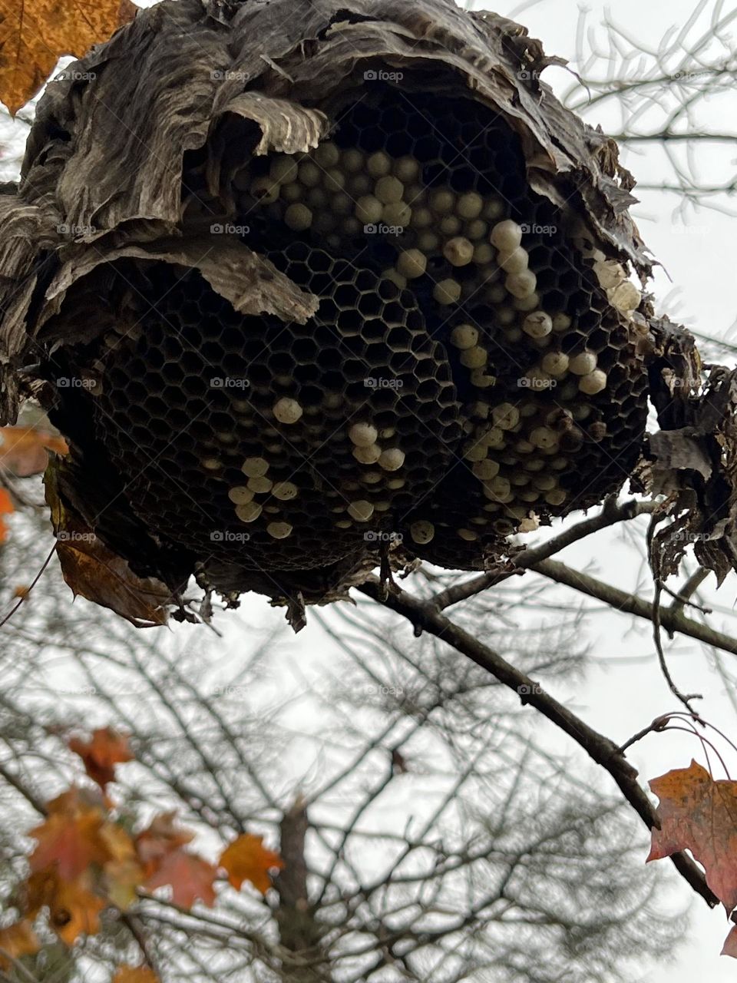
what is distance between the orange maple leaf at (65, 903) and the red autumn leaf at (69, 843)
about 4.5 cm

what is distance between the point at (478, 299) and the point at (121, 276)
about 18.5 cm

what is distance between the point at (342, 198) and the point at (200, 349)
about 10.5 cm

